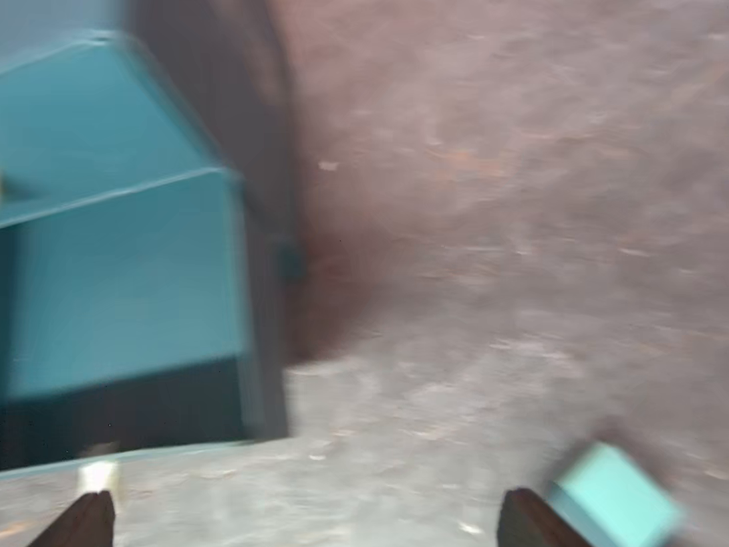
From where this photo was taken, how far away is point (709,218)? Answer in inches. 12.0
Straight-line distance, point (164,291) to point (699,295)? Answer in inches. 12.4
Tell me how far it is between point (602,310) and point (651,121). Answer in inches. 5.1
